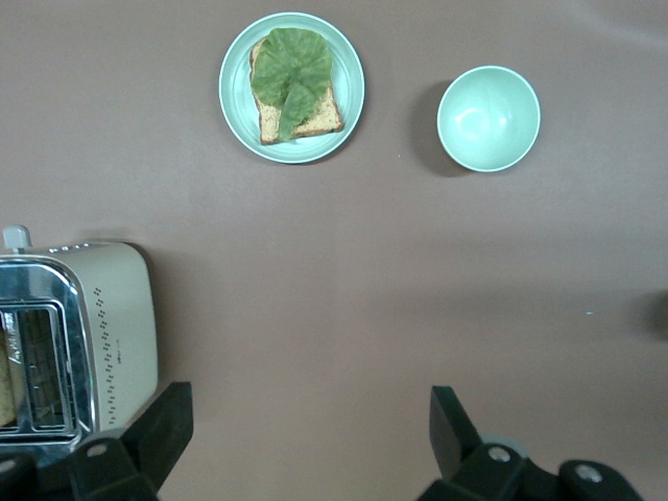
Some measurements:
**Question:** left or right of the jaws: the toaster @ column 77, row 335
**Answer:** left

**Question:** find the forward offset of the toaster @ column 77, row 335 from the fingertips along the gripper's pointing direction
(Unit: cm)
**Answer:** 26.7 centimetres

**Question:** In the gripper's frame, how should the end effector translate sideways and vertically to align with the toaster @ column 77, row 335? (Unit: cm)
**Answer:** left 27.2 centimetres and down 4.9 centimetres

